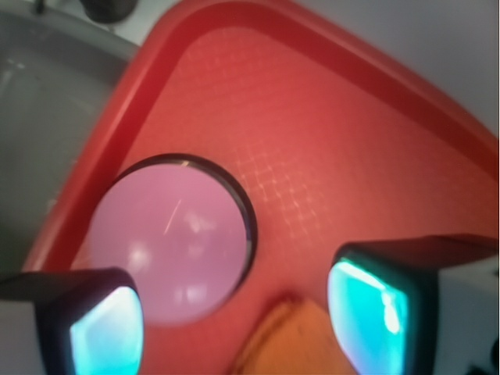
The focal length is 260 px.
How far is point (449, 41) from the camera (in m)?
0.161
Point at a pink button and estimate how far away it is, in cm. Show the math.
Location: (168, 234)
Edges: (109, 188), (237, 287)
Apparent size = √((237 - 109)² + (287 - 188)²) = 162 px
Physical size ≈ 7.1 cm
Distance from the camera = focal length · physical size / apparent size = 260 · 7.1 / 162 = 11.4 cm
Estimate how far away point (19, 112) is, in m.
0.192
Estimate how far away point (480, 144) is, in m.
0.147
